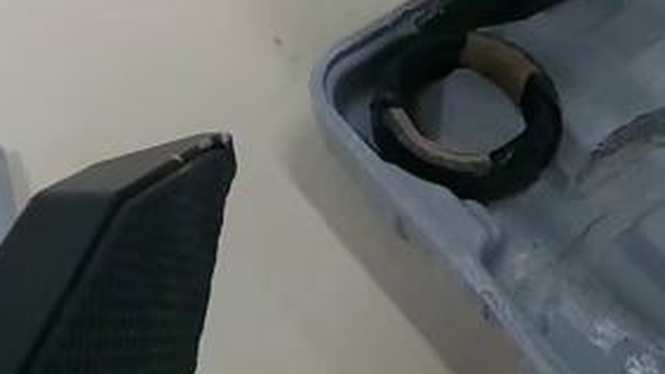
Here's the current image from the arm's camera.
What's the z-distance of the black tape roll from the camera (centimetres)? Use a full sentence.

Seen from the camera, the black tape roll lies at a depth of 19.9 centimeters.

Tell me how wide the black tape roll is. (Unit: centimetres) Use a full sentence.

From the image, the width of the black tape roll is estimated at 4.3 centimeters.

